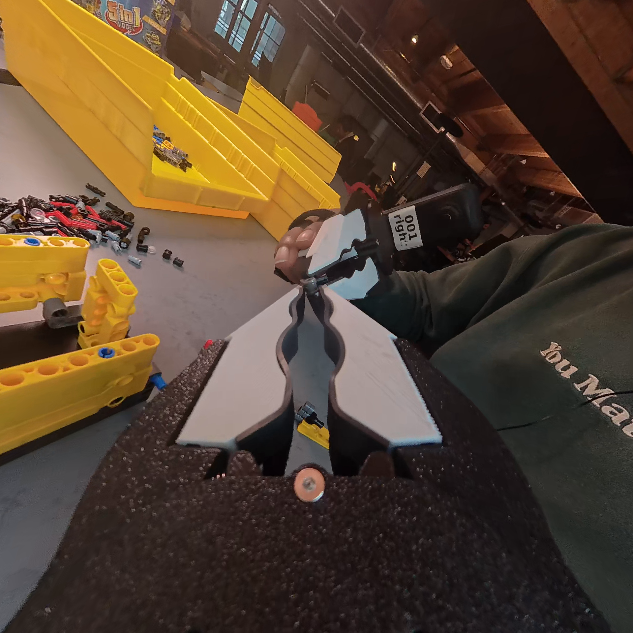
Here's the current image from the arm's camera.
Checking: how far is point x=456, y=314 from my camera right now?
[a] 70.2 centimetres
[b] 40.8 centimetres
b

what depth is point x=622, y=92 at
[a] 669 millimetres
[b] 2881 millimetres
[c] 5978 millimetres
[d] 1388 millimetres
b

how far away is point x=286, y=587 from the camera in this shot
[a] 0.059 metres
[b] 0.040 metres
b

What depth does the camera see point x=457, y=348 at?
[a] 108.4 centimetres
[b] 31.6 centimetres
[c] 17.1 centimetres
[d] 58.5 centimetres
b

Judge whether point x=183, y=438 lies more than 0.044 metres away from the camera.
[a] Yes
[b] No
a

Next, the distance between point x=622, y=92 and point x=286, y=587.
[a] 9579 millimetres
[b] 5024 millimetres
b

